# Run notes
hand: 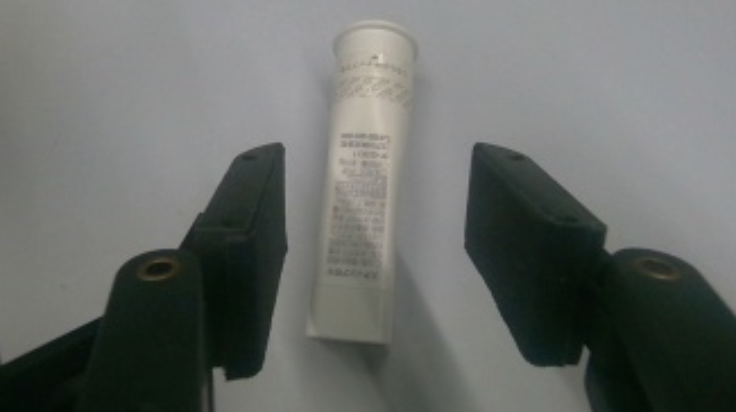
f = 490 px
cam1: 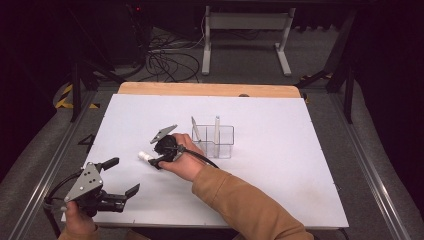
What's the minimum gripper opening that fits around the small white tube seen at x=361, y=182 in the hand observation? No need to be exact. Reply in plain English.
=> About 18 millimeters, judging by the image.
